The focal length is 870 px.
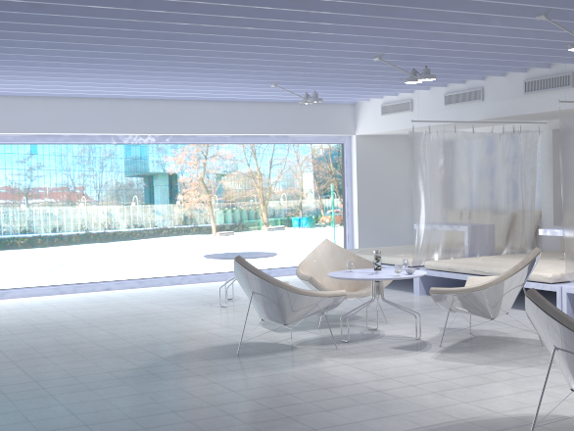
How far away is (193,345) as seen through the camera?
7075 mm

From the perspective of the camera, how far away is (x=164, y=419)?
4.79 m

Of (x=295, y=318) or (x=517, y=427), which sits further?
(x=295, y=318)

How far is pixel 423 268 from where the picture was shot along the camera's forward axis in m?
9.83

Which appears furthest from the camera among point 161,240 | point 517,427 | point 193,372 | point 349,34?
point 161,240

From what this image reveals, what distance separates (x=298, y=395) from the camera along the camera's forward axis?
5.27 metres

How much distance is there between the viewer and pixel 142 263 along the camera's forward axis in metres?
13.1

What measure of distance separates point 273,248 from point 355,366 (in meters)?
8.12

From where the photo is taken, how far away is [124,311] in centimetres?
923

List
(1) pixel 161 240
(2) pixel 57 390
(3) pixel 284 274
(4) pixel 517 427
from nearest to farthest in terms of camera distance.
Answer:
(4) pixel 517 427, (2) pixel 57 390, (3) pixel 284 274, (1) pixel 161 240

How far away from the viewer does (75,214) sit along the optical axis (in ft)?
41.4

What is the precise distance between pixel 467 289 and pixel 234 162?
7.76m

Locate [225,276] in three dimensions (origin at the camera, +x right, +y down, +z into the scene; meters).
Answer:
(-0.84, 0.84, 11.95)

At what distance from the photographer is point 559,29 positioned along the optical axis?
6978 millimetres

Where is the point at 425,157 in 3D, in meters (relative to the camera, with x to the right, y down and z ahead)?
(1.57, -0.66, 9.82)

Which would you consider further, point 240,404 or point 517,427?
point 240,404

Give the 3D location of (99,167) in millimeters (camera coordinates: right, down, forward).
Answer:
(-2751, -709, 12766)

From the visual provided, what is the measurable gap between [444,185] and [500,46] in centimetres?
228

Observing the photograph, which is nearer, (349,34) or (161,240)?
(349,34)

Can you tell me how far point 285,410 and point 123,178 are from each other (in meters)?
8.54

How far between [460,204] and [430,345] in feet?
12.0

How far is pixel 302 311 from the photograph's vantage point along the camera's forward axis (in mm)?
6568

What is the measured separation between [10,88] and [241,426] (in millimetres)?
6729
